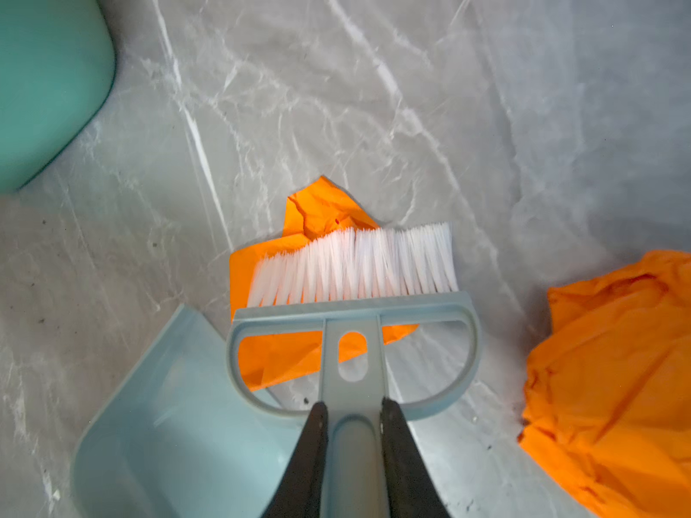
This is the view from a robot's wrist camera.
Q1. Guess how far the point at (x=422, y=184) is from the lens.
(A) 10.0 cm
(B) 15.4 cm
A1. (B) 15.4 cm

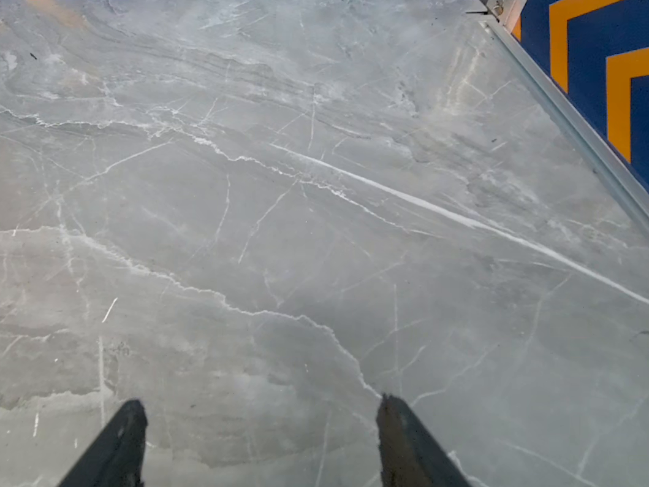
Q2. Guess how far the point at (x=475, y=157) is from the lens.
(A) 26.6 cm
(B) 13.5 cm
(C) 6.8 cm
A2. (A) 26.6 cm

